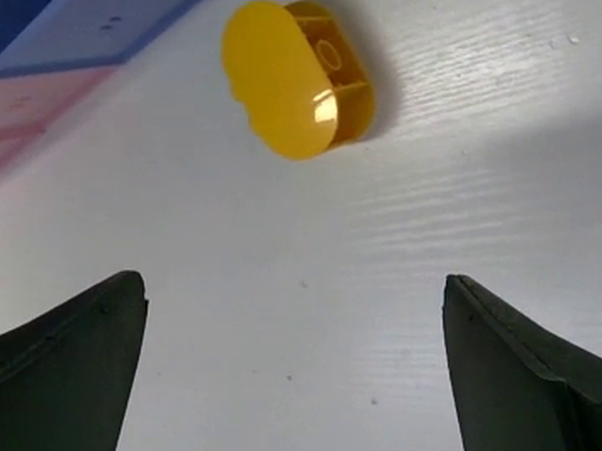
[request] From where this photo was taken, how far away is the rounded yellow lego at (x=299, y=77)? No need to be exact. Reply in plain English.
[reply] The range from the camera to the rounded yellow lego at (x=299, y=77) is 0.24 m.
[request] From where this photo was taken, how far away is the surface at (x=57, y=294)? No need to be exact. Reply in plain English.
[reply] The range from the camera to the surface at (x=57, y=294) is 0.40 m.
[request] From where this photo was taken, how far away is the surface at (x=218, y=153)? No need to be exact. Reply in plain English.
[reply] The range from the camera to the surface at (x=218, y=153) is 0.31 m.
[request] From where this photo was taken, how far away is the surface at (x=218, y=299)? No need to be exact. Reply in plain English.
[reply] The range from the camera to the surface at (x=218, y=299) is 0.33 m.
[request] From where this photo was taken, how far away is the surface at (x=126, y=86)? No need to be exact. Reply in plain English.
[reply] The range from the camera to the surface at (x=126, y=86) is 0.33 m.
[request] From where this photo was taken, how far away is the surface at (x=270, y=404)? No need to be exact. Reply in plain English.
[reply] The range from the camera to the surface at (x=270, y=404) is 0.34 m.
